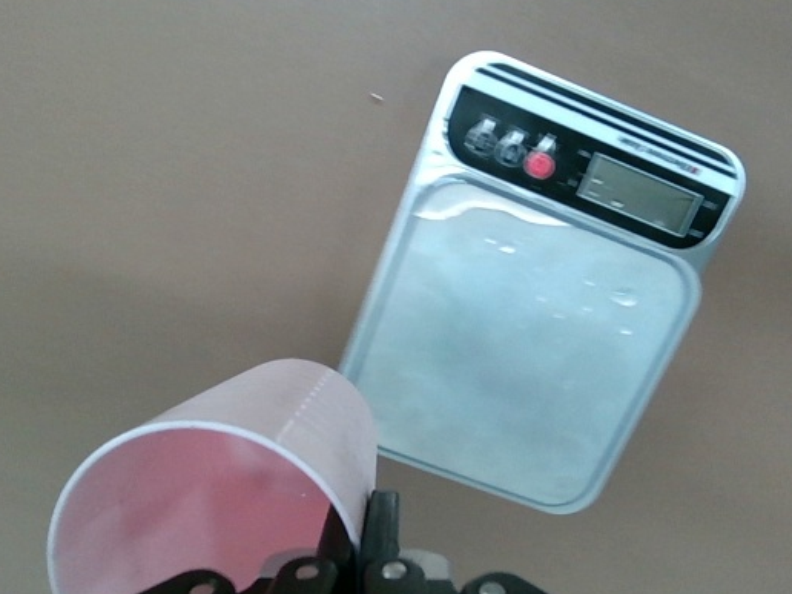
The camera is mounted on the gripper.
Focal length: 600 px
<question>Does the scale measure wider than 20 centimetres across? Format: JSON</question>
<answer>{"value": false}</answer>
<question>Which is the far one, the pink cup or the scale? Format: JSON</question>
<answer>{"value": "scale"}</answer>
